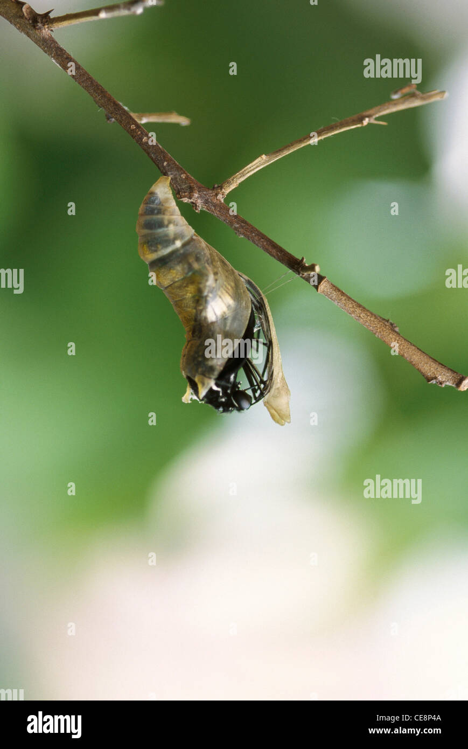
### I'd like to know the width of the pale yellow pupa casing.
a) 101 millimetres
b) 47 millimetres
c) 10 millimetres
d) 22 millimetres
c

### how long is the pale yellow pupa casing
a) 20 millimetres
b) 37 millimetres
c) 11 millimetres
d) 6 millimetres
b

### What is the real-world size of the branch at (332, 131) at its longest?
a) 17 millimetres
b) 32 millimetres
b

